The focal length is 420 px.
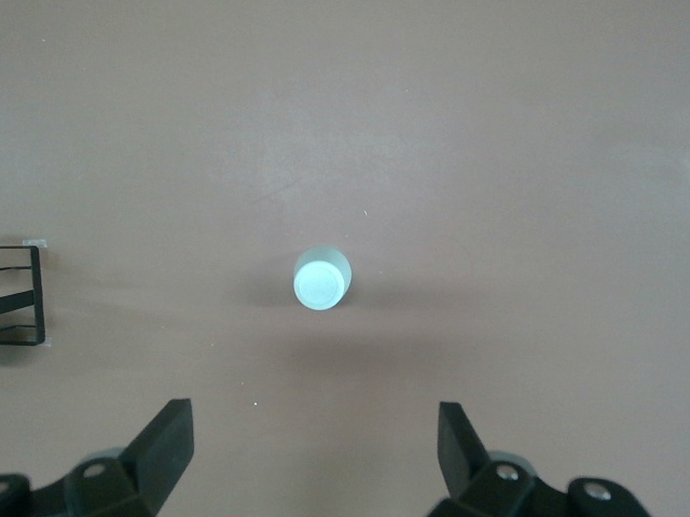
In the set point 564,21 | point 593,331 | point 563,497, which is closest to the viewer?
point 563,497

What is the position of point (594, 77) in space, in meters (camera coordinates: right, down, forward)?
(0.313, -0.232, 0.523)

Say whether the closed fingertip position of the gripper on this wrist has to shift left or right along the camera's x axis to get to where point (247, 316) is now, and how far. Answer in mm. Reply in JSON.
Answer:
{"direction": "left", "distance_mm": 123}

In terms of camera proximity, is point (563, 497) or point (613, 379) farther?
point (613, 379)

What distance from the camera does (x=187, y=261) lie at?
0.546 m

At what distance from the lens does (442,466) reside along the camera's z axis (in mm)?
140

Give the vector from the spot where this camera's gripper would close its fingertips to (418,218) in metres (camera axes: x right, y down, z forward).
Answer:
(0.103, -0.114, 0.378)

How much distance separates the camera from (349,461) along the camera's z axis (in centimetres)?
58.2

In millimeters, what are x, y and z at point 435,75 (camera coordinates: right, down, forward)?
(110, -232, 521)

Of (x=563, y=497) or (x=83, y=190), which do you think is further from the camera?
(x=83, y=190)

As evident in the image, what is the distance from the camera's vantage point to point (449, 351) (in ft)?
1.849

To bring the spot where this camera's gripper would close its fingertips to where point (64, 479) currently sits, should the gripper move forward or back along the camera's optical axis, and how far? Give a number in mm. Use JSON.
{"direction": "back", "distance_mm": 59}

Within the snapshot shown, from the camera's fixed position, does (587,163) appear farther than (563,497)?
Yes

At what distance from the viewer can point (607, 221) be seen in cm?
54.4

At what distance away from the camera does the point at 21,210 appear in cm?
53.5

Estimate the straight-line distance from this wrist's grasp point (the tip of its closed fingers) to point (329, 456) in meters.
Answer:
0.469

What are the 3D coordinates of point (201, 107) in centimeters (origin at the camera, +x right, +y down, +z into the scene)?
(-18.5, -19.3, 52.3)

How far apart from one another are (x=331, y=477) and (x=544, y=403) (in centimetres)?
31.5

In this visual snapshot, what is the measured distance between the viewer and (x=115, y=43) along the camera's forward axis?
0.513 meters

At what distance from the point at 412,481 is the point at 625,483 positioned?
0.999 feet

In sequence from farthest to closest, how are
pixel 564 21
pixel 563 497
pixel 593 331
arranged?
pixel 593 331 → pixel 564 21 → pixel 563 497

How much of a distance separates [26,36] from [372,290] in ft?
1.751

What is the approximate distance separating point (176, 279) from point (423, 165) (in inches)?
13.97

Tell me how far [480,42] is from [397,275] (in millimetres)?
311

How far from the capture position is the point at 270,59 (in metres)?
0.517

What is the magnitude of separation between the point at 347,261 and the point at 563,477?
43.7cm

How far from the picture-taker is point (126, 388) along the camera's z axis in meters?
0.566
